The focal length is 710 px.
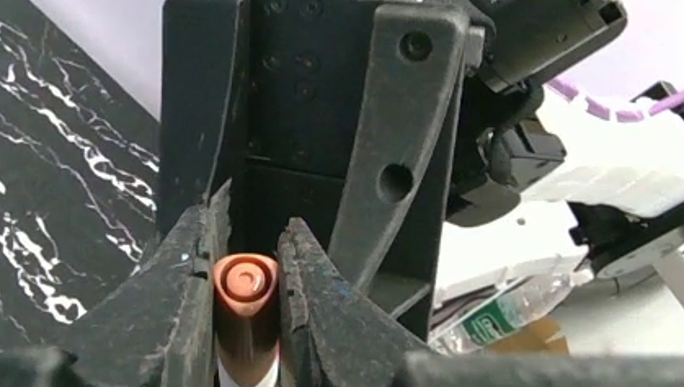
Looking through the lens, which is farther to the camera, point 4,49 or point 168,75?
point 4,49

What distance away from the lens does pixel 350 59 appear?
189mm

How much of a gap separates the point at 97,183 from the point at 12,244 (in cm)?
11.9

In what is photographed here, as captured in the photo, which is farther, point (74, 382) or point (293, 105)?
point (293, 105)

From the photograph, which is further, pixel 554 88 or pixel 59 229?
pixel 59 229

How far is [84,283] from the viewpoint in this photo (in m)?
0.55

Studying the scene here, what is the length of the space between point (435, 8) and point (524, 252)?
0.37m

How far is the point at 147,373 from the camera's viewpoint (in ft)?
0.21

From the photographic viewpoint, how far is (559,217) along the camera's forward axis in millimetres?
526

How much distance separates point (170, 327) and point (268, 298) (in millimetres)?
42

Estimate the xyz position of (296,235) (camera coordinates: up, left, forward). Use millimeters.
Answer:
(-7, 8, 124)

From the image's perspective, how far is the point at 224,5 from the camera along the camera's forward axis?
180 millimetres

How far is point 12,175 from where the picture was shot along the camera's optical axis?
1.767ft

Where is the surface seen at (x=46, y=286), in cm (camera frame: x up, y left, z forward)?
(-7.0, 22.2, 51.4)

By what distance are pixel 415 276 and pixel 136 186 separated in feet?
1.65

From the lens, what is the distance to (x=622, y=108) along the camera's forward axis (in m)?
0.44

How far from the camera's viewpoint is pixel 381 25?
17.3cm

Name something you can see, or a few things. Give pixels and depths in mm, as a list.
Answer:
- orange-brown cap [245,298]: 123 mm
